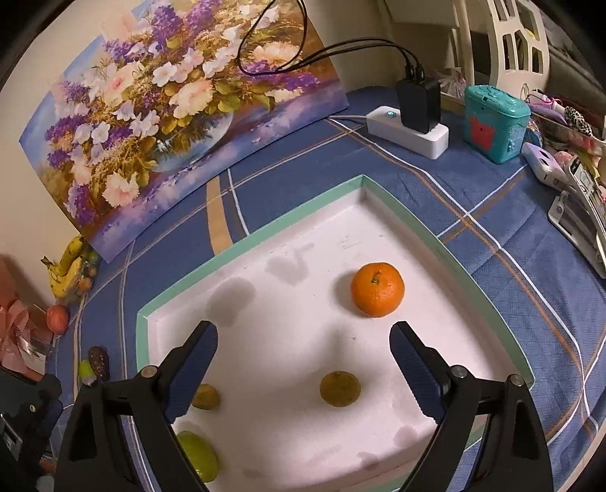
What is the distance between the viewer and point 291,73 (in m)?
0.296

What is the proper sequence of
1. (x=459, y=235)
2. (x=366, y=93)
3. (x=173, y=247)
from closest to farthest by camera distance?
(x=459, y=235)
(x=173, y=247)
(x=366, y=93)

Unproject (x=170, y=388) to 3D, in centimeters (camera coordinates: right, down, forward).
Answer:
(-4.5, 4.4, 6.1)

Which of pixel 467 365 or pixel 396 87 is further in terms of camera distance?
pixel 396 87

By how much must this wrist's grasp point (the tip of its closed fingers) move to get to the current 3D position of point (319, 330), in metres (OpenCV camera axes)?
(0.012, 0.019, 0.048)

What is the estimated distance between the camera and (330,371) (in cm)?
15.7

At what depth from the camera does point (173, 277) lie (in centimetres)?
26.5

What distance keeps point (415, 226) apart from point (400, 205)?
0.022 meters

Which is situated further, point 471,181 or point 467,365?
point 471,181

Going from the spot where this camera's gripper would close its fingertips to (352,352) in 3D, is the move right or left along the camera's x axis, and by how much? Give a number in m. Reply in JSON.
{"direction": "right", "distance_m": 0.036}

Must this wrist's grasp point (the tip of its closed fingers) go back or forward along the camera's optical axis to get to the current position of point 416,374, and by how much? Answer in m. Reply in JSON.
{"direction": "back", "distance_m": 0.052}

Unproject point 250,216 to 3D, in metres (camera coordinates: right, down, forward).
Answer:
(-0.062, -0.052, 0.269)

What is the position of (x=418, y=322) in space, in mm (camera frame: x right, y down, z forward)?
(87, 47, 154)

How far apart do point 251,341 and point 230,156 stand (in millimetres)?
311

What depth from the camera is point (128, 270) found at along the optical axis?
0.324 metres

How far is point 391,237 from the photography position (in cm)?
19.9

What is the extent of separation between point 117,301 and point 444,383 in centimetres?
42.9

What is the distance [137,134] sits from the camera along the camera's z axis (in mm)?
274

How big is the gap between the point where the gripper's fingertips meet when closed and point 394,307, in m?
0.066

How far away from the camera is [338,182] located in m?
0.257

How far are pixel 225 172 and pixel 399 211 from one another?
0.992 feet

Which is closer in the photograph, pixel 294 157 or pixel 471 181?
pixel 471 181

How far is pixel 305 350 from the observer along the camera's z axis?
0.565ft

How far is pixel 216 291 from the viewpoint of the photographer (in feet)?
0.760

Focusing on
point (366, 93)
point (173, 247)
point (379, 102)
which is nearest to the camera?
point (173, 247)

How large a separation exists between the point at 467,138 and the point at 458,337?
265mm

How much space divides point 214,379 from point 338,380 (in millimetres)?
118
